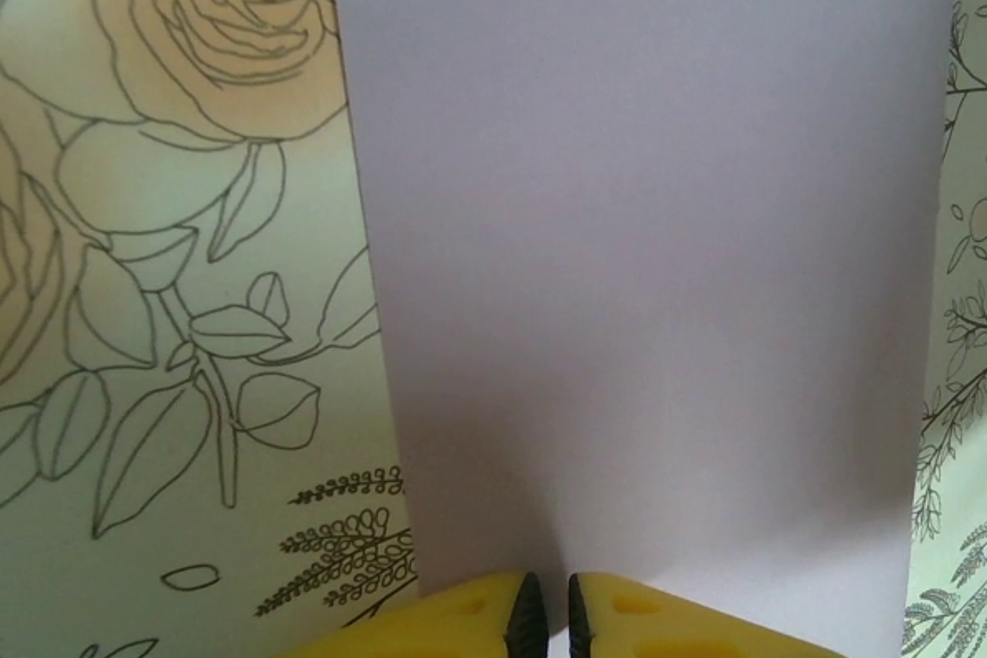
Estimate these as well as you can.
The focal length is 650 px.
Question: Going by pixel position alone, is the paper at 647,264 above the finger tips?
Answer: Yes.

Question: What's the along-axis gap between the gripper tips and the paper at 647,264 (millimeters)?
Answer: About 20 millimeters.

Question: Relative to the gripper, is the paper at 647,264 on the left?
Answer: no

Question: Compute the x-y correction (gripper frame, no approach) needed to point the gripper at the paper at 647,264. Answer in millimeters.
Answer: Right 14 millimeters / up 44 millimeters.

